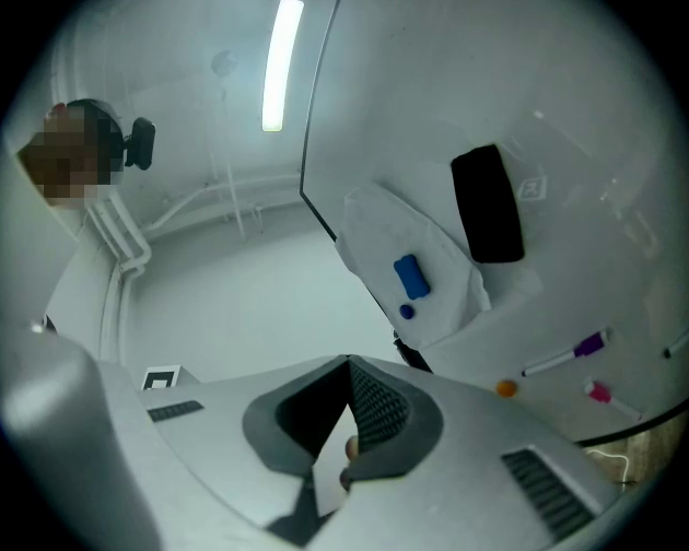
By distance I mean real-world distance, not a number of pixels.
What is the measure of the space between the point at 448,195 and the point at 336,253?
1964 millimetres

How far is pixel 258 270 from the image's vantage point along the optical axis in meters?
1.76

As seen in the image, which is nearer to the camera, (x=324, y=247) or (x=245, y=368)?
(x=245, y=368)

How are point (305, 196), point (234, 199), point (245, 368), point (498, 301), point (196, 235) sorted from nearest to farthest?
point (498, 301) → point (305, 196) → point (245, 368) → point (234, 199) → point (196, 235)

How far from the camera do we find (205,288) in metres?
1.51

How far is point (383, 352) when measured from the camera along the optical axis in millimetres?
1562

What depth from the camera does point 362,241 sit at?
1.096 ft

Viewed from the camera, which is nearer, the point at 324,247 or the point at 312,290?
the point at 312,290

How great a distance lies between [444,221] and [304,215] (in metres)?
2.44

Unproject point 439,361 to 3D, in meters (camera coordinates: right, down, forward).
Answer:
(0.175, 0.160, 0.262)

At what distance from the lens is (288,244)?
2.03m

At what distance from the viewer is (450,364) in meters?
0.24

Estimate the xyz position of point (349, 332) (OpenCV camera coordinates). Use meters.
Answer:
(0.049, 0.579, 1.611)

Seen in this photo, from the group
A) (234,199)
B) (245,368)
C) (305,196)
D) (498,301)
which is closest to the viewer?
(498,301)

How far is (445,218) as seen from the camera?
0.606 ft

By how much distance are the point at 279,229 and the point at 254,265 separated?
2.103 feet

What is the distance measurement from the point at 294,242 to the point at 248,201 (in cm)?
76.4

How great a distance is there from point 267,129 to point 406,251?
5.277 feet

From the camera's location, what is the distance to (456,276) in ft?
0.63

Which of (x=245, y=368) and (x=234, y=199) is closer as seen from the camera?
(x=245, y=368)

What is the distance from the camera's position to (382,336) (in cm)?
165.8

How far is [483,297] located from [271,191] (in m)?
2.36

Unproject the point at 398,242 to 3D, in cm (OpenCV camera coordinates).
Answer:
(9.0, -5.6, 26.3)
